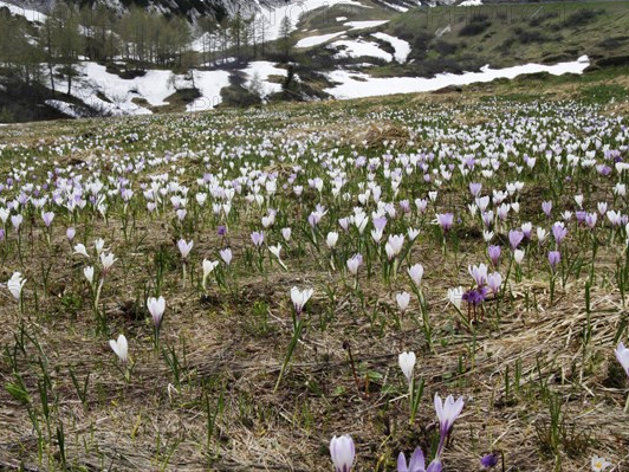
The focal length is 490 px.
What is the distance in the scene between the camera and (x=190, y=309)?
3.22 meters

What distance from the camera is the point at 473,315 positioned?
2.75 metres

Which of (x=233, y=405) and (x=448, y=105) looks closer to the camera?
(x=233, y=405)

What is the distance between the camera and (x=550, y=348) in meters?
2.32

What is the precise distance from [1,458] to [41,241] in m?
3.92

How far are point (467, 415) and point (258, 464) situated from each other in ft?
2.78

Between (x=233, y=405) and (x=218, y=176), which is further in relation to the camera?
(x=218, y=176)

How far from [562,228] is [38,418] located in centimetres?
309

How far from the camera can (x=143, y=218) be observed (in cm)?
628

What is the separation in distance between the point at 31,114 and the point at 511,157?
71.5m

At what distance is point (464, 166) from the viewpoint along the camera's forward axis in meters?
6.51

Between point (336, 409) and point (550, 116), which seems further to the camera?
point (550, 116)

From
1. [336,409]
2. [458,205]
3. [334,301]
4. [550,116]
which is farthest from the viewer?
[550,116]

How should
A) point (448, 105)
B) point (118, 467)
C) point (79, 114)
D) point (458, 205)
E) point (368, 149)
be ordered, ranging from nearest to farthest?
point (118, 467), point (458, 205), point (368, 149), point (448, 105), point (79, 114)

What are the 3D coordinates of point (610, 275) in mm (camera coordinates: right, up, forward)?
(1964, -259, 3290)

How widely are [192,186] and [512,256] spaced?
5970mm

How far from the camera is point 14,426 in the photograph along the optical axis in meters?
1.95

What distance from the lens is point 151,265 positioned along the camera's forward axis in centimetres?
420

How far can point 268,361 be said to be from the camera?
2448 millimetres

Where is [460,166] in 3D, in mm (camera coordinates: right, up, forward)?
(1901, 909, 6427)

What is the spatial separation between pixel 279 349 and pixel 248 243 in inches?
97.3

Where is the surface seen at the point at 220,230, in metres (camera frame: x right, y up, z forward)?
(-0.79, 0.05, 4.09)

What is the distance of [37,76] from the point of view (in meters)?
71.0
